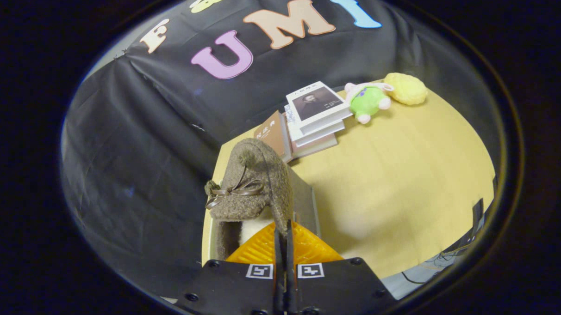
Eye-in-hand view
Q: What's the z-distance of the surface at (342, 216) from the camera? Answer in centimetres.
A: About 32.4 cm from the camera.
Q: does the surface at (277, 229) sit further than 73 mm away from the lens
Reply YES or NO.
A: YES
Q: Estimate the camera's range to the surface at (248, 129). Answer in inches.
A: Somewhere near 38.2 in.
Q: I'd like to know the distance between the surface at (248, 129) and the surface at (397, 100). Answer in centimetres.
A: About 85.8 cm.
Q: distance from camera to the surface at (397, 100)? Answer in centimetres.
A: Its depth is about 40.4 cm.
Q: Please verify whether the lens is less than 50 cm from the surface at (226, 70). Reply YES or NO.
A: NO
